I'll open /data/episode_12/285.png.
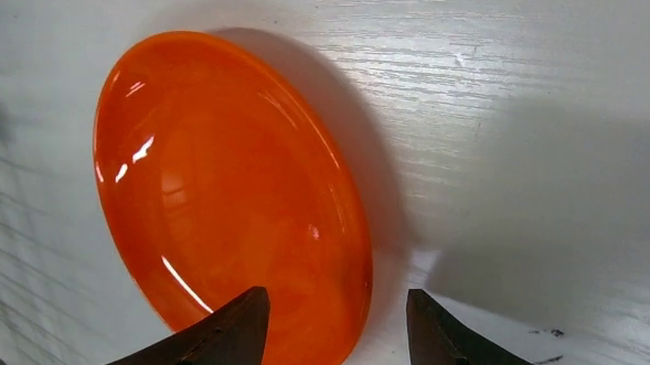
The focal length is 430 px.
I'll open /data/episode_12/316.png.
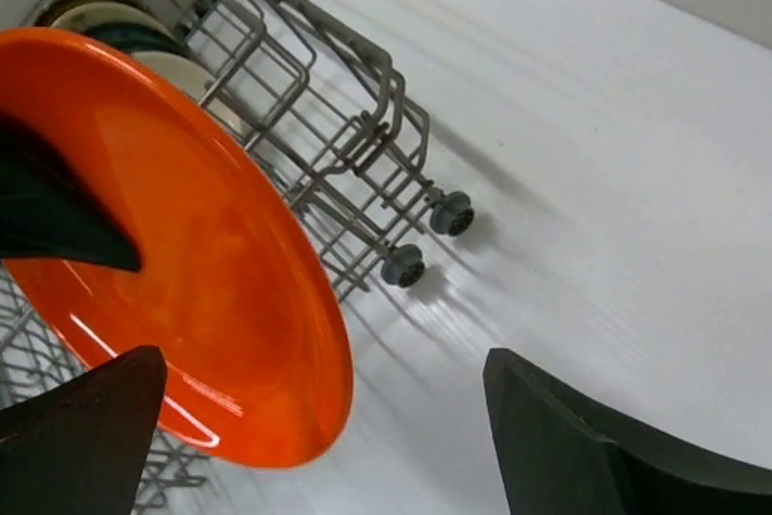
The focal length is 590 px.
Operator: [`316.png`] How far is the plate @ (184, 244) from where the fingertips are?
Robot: 60 mm
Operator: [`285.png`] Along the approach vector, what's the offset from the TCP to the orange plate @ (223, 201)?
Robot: 50 mm
